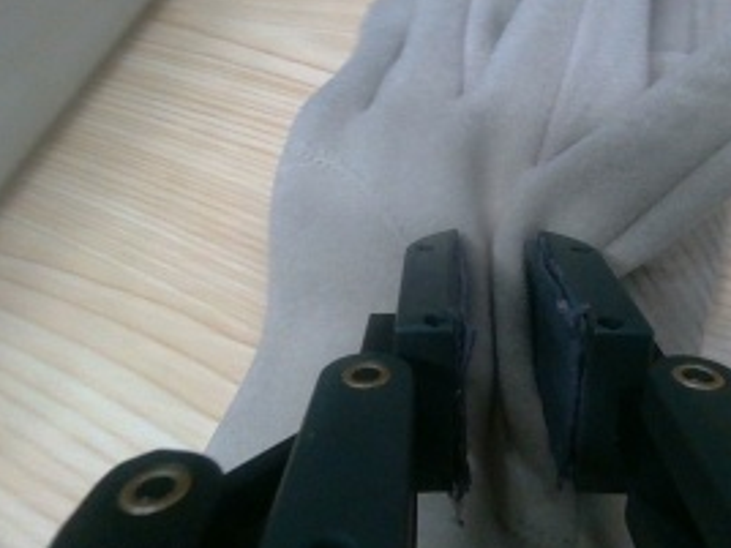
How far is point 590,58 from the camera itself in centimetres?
14.1

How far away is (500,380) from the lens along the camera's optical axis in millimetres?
98

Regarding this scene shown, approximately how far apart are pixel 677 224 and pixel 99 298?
5.90 inches

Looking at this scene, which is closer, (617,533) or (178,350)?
(617,533)

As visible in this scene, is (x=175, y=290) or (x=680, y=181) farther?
(x=175, y=290)

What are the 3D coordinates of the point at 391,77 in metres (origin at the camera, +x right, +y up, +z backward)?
(0.008, 0.056, -0.168)

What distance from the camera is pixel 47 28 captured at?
0.652ft

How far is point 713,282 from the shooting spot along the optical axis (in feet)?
0.351

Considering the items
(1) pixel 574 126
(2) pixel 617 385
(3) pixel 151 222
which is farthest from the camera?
(3) pixel 151 222

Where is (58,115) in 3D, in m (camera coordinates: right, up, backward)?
(-0.103, 0.054, -0.212)

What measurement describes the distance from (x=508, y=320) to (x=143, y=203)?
127 millimetres

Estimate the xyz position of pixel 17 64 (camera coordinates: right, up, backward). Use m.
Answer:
(-0.106, 0.065, -0.194)

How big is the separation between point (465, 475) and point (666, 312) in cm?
4.9

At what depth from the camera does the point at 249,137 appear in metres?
0.185

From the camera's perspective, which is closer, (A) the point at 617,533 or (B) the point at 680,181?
(A) the point at 617,533

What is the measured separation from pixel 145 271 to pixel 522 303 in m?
0.113

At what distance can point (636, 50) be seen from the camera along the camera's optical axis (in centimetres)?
13.7

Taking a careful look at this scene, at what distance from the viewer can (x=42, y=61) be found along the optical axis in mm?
201

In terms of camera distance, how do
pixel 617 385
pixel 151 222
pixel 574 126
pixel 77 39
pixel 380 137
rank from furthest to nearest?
pixel 77 39, pixel 151 222, pixel 380 137, pixel 574 126, pixel 617 385

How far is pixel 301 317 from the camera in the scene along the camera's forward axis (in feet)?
0.448

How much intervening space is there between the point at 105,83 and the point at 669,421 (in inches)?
8.58

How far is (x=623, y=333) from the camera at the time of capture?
70 mm

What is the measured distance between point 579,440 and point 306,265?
0.084m
